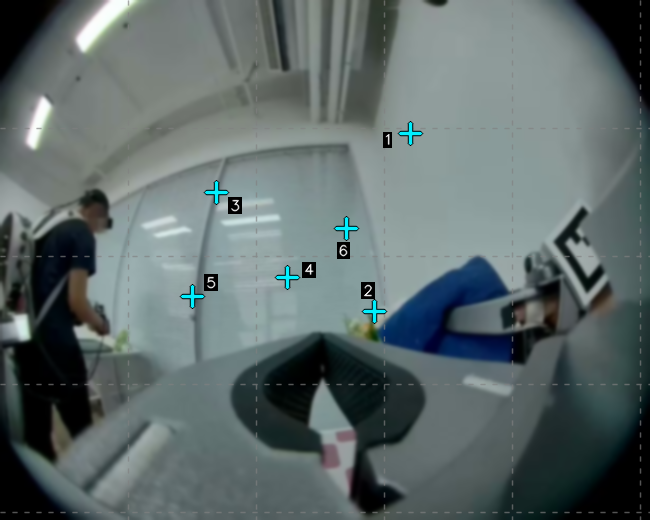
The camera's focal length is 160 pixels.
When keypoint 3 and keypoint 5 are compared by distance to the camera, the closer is keypoint 5.
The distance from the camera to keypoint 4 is 85cm.
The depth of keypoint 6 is 95cm.
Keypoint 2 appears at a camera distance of 81cm.
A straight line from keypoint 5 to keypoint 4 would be 60cm long.
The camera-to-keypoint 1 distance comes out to 75cm.
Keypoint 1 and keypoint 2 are 108cm apart.
